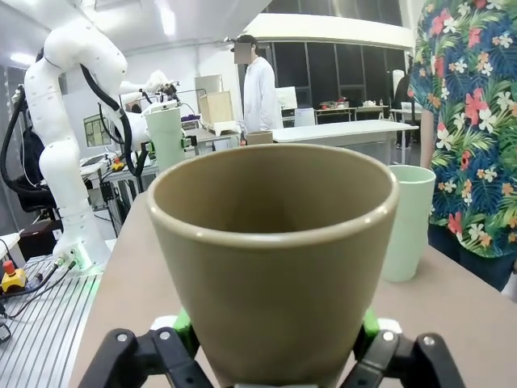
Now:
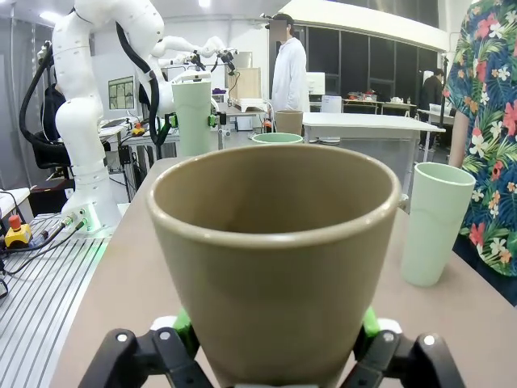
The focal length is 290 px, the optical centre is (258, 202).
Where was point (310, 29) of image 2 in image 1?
[276, 44]
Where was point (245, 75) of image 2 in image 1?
[215, 99]
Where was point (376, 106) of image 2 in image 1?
[349, 112]
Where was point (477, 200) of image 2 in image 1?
[450, 191]
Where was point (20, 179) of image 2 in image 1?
[8, 225]
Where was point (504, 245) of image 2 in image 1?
[482, 229]
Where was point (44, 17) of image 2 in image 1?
[15, 59]
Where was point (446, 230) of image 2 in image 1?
[414, 226]
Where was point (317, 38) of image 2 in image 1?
[283, 53]
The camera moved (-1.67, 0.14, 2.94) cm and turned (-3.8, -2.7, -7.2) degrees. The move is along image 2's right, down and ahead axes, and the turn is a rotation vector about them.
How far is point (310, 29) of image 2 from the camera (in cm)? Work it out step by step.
Match in image 1: (276, 44)
Lens distortion: too large to triangulate
Depth: about 484.8 cm
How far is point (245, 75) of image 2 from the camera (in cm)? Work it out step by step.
Match in image 1: (215, 99)
Lens distortion: too large to triangulate
Depth: about 227.5 cm
